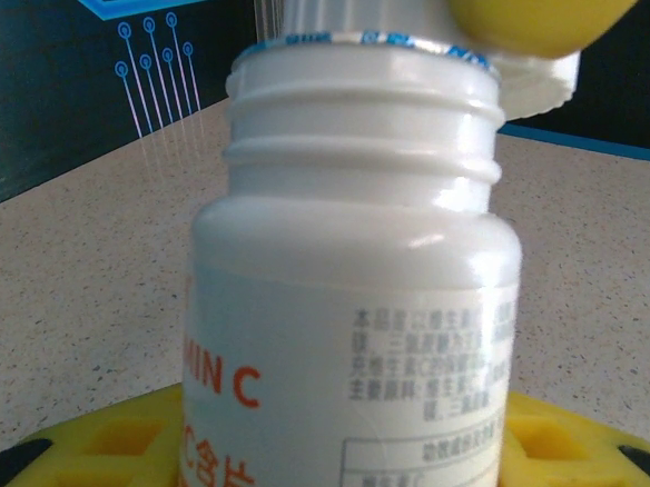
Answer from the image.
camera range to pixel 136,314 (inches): 12.1
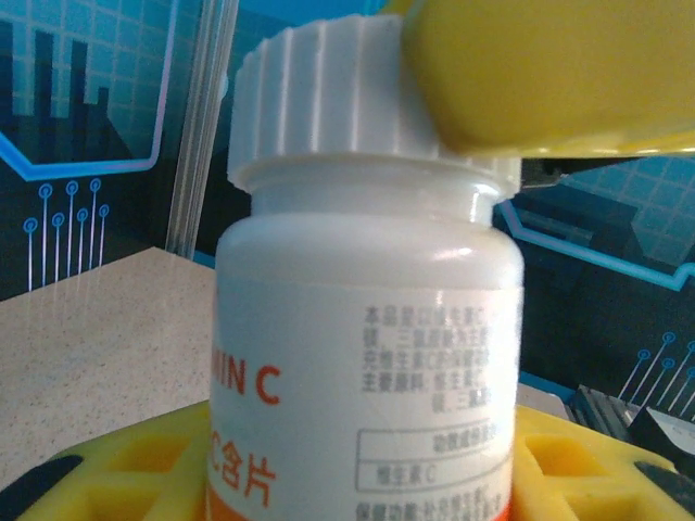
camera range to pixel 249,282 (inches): 2.0
